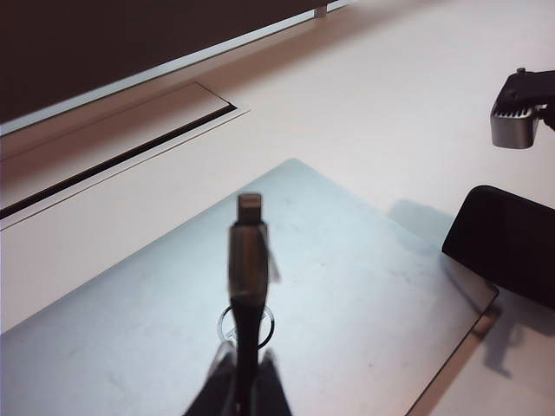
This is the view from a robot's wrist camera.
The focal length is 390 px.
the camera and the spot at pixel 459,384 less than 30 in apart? yes
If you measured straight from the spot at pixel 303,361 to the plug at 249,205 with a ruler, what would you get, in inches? 7.9
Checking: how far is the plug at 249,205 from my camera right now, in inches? 3.7
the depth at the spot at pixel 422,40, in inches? 26.6
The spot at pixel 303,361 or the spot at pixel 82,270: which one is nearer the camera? spot at pixel 303,361
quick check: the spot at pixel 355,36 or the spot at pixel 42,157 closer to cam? spot at pixel 42,157
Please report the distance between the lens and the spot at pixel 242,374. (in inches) 3.6
